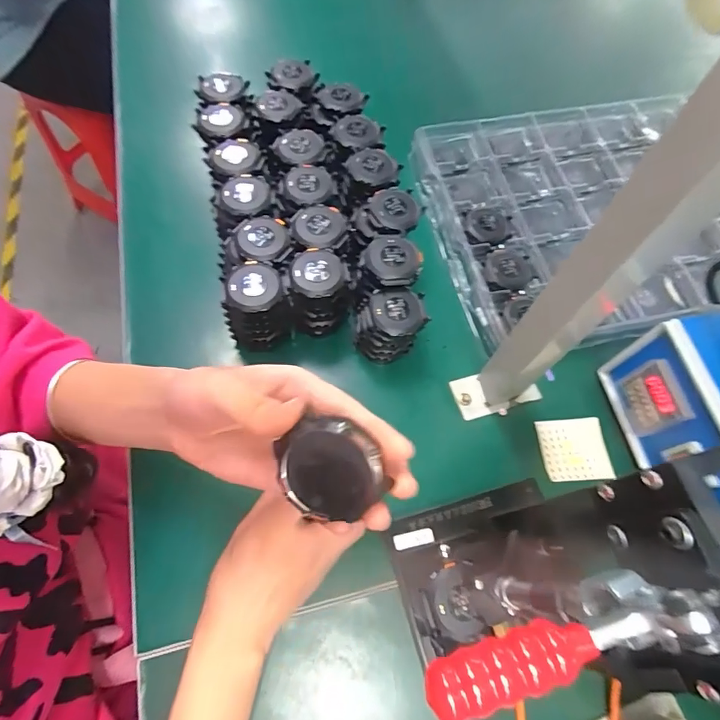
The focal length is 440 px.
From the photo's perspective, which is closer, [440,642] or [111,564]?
[440,642]

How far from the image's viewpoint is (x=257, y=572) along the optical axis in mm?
303

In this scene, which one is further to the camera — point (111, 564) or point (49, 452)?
point (111, 564)

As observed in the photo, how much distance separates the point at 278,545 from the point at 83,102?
1.049 meters

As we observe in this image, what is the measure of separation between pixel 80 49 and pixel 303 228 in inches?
29.87

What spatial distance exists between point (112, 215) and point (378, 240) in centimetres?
117.2

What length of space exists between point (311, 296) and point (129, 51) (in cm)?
84.0

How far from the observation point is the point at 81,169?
1335mm

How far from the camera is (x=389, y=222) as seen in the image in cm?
40.3

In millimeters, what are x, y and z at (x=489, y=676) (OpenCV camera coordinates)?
(45, 111, 156)

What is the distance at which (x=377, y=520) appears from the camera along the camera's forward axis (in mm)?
204

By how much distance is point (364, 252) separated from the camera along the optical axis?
15.68 inches

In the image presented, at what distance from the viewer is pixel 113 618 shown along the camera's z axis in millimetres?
395

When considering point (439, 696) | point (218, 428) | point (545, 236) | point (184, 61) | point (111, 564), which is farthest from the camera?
point (184, 61)

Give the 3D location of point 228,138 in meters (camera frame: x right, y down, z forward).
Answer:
(-0.130, -0.219, 0.437)

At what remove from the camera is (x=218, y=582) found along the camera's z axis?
0.303m

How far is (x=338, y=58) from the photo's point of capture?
1050mm

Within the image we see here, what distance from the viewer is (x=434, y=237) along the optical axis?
19.97 inches

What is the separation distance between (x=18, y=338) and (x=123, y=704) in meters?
0.320

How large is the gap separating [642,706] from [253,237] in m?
0.467

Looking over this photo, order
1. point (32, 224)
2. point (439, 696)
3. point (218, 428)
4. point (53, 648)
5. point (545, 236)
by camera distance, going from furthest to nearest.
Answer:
1. point (32, 224)
2. point (545, 236)
3. point (53, 648)
4. point (218, 428)
5. point (439, 696)

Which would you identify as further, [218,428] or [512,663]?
[218,428]

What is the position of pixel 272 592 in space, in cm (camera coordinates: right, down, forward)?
(-6.0, 16.0, 30.6)
